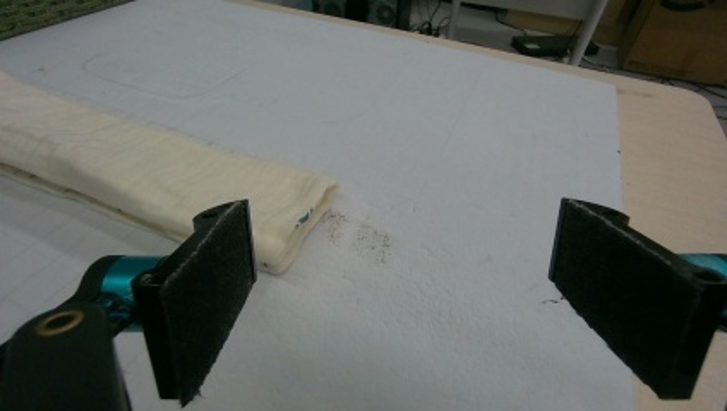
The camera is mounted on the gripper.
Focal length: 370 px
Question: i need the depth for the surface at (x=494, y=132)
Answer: The depth is 29.3cm.

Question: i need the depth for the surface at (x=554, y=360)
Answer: The depth is 16.5cm.

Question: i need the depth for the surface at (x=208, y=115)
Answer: The depth is 29.6cm.

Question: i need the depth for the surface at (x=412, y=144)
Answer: The depth is 27.8cm.

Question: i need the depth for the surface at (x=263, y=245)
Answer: The depth is 20.0cm.

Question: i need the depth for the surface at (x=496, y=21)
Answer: The depth is 236.3cm.

